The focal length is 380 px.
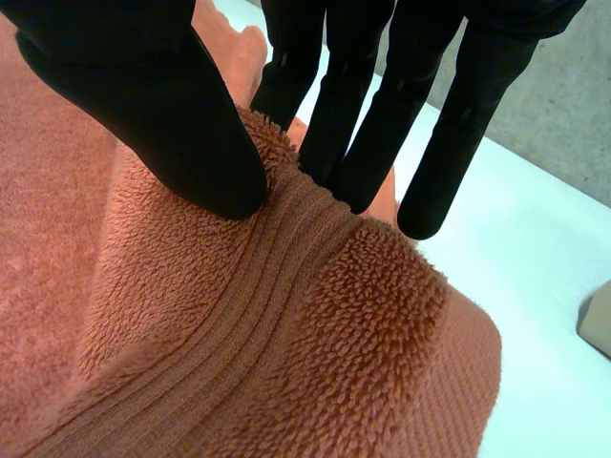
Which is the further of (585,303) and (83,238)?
(585,303)

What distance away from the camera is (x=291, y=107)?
0.468ft

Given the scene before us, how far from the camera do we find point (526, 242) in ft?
1.097

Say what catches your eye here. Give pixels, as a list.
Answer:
- orange towel (287, 363)

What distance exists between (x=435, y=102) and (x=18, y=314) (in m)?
0.639

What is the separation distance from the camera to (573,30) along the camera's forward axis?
0.499 m

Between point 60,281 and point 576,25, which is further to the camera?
point 576,25

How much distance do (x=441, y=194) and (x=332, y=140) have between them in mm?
44

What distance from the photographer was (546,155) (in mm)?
565

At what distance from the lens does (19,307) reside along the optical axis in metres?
0.126

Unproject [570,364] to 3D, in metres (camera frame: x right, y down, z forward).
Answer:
(0.159, 0.082, 0.221)

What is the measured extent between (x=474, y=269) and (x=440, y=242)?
31mm

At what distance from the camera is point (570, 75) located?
0.517 m

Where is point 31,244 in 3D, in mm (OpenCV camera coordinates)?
(-106, 7, 147)

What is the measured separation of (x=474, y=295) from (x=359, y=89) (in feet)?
0.550

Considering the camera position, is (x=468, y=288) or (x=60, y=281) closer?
(x=60, y=281)

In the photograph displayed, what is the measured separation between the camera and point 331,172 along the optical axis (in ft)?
0.471

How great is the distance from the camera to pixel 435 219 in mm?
131
